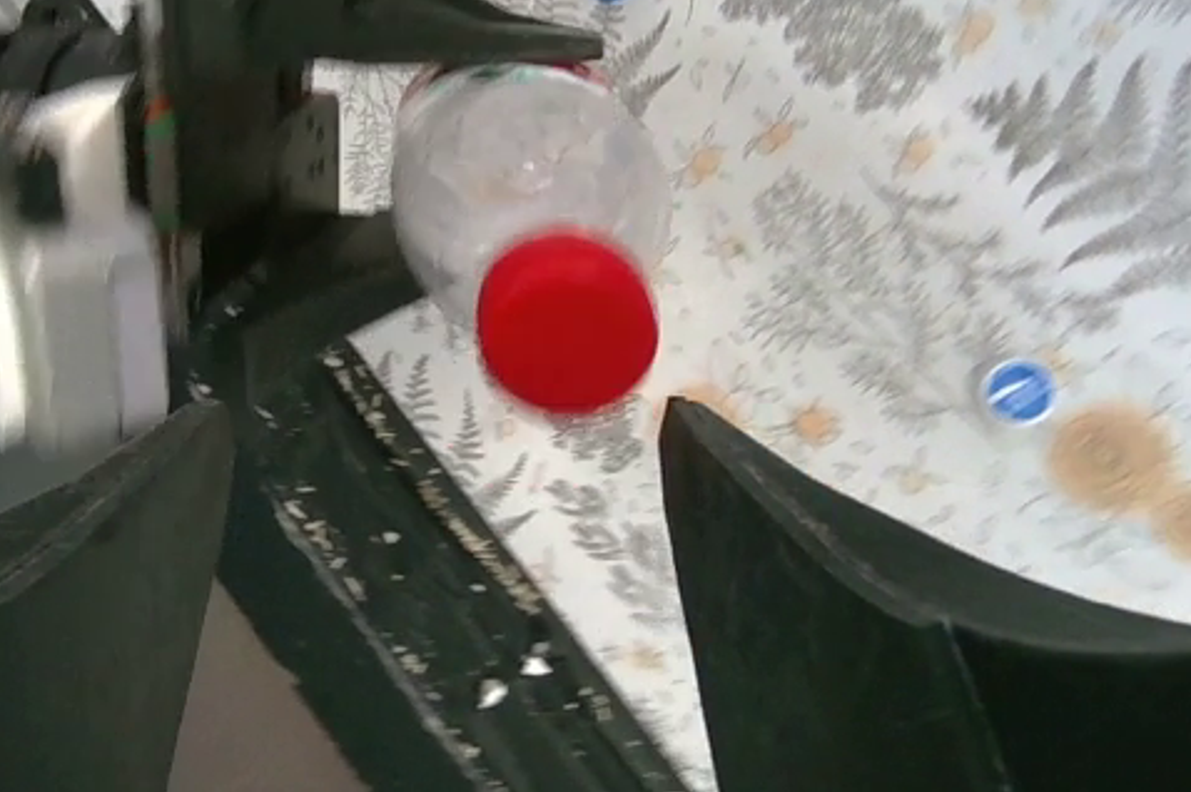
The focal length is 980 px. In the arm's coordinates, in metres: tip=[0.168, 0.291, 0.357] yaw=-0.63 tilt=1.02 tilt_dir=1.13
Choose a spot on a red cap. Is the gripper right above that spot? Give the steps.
Red cap: pixel (566, 320)
Where the gripper would land: (669, 415)
Error right in the picture ≈ 0.015 m (measured in the arm's xy plane; from this camera angle, the point appears left of the landing spot)
Error up in the picture ≈ 0.017 m
Picture right, in the arm's axes = (cos(yaw), sin(yaw)) = (cos(-0.63), sin(-0.63)) = (0.808, -0.589)
Picture up, in the arm's axes = (-sin(yaw), cos(yaw)) = (0.589, 0.808)
Move = error right × picture right + error up × picture up = 0.015 × (0.808, -0.589) + 0.017 × (0.589, 0.808) = (0.022, 0.005) m
Target = tip + move = (0.168, 0.291) + (0.022, 0.005) = (0.190, 0.296) m
Distance to move = √(0.022² + 0.005²) = 0.023 m
Lined up (within 0.02 m)? 0.023 ≥ 0.02, so no
